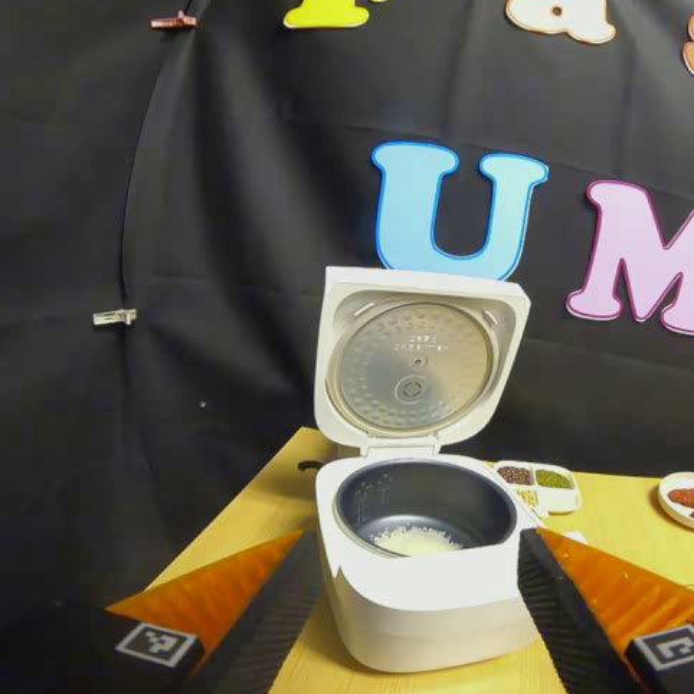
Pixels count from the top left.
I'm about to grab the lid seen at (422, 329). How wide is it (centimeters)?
around 23.0 centimeters
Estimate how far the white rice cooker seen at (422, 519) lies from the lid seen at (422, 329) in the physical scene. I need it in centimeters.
around 28.4 centimeters
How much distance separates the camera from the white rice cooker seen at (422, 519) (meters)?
around 0.552 meters
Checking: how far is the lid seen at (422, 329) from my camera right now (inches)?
around 19.9 inches
